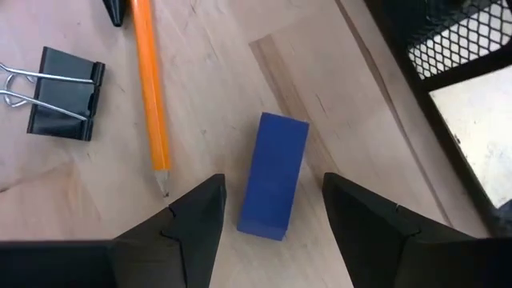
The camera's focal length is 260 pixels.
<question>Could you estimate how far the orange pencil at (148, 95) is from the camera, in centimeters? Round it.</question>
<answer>The orange pencil at (148, 95) sits about 10 cm away.</answer>
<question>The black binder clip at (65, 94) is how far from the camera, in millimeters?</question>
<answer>98 mm or so.</answer>
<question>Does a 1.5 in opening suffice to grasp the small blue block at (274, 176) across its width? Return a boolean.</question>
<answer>True</answer>
